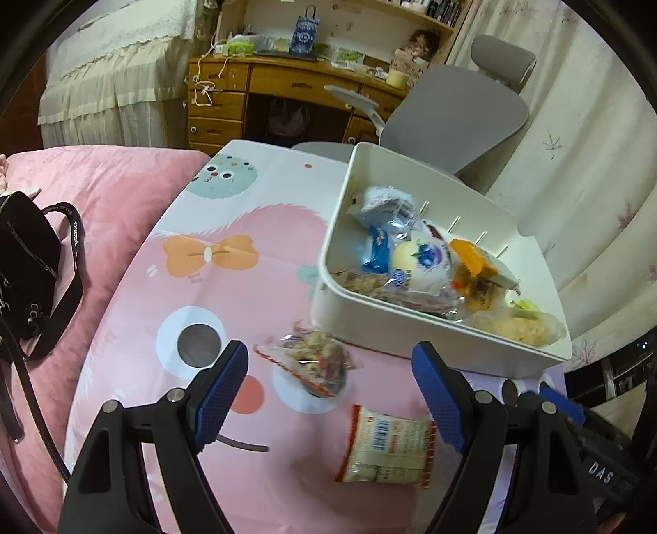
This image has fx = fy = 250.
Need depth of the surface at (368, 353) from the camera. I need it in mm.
Seen from the camera, the surface at (368, 353) lies at a depth of 231 millimetres.
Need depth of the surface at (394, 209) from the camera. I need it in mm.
Seen from the camera, the surface at (394, 209) lies at a depth of 291 millimetres.
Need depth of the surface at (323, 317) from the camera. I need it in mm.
Seen from the camera, the surface at (323, 317) lies at a depth of 199 millimetres.
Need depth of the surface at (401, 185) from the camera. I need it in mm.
Seen from the camera, the surface at (401, 185) lies at a depth of 337 millimetres.
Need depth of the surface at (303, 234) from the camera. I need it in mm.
Seen from the camera, the surface at (303, 234) lies at a depth of 298 millimetres.
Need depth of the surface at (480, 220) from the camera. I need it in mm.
Seen from the camera, the surface at (480, 220) lies at a depth of 345 millimetres.
